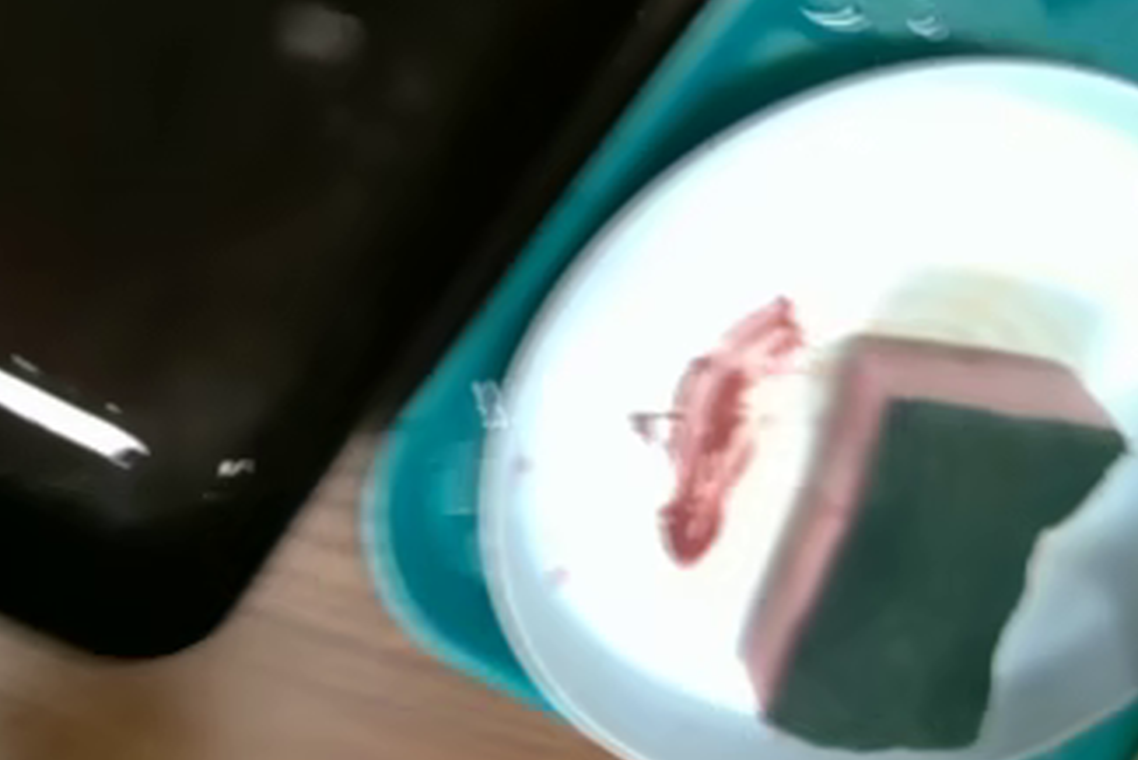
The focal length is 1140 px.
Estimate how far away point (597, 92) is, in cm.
21.8
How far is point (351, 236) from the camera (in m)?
0.23
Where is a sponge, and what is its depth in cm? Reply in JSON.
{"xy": [968, 457], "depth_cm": 23.5}
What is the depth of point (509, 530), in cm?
26.0
